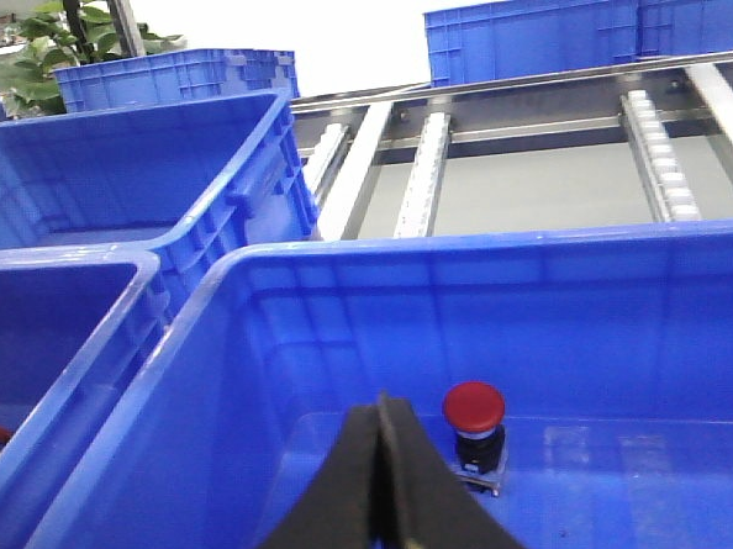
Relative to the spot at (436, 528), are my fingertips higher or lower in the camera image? higher
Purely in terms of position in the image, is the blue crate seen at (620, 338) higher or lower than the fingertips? higher
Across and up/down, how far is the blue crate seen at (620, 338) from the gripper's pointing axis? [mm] right by 157 millimetres and down by 101 millimetres
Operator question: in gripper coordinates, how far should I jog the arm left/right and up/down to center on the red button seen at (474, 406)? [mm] right by 62 millimetres and down by 135 millimetres
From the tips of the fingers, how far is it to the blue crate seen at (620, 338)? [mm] 319 millimetres
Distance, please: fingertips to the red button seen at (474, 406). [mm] 275 millimetres
